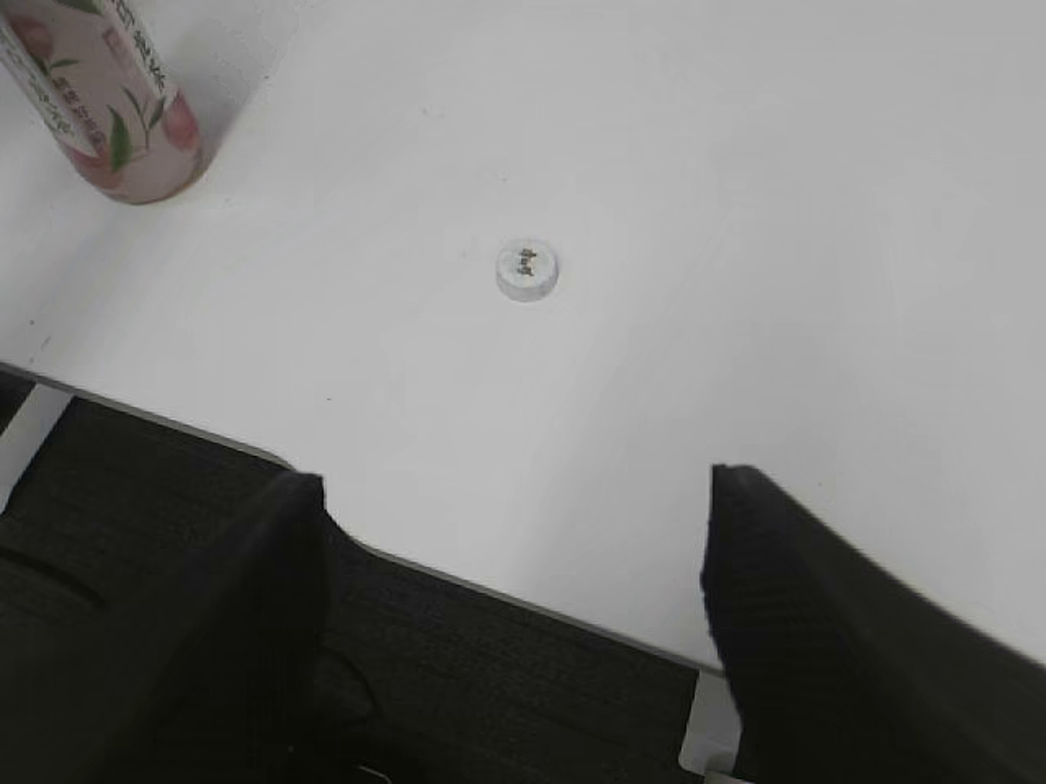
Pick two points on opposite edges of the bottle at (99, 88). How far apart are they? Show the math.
Actual size ≈ 6.1 cm
Edge pixels: (46, 124), (154, 52)
Size in pixels = sqrt((154 - 46)^2 + (124 - 52)^2) = 130 px
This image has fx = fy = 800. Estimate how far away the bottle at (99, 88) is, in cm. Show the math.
Depth = focal length * actual size / size in pixels = 800 * 6.1 / 130 = 37.5 cm
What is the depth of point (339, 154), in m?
0.427
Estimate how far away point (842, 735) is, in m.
0.076
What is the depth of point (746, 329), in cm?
37.5
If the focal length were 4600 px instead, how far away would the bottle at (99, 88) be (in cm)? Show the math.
Depth = focal length * actual size / size in pixels = 4600 * 6.1 / 130 = 215.8 cm
